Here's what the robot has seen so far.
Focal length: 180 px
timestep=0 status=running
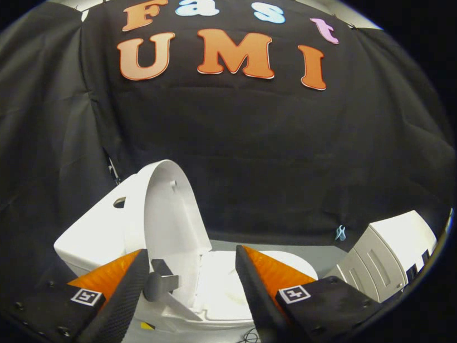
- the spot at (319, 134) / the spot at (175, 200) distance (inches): 36.2
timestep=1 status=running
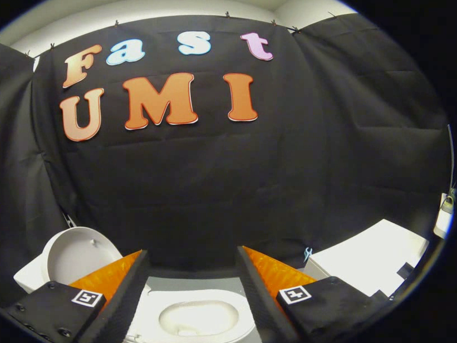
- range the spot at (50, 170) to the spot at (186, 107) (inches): 41.0
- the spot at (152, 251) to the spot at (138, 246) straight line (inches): 4.2
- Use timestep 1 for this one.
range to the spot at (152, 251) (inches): 42.6
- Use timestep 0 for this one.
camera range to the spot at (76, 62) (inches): 21.9
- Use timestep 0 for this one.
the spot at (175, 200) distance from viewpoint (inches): 19.5
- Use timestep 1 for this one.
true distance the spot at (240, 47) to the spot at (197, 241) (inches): 58.5
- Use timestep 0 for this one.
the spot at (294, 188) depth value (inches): 44.7
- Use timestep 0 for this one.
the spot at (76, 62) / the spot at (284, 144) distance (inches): 55.0
